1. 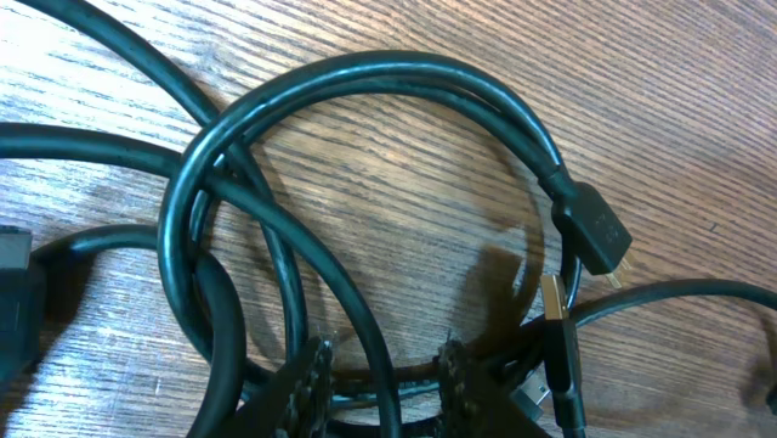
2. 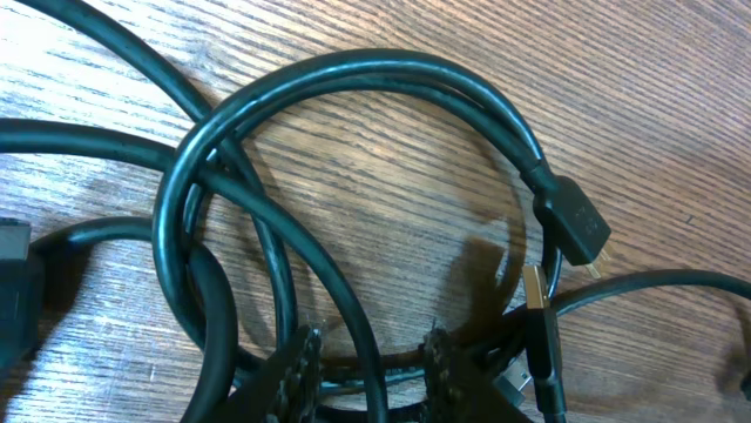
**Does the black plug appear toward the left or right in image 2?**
Left

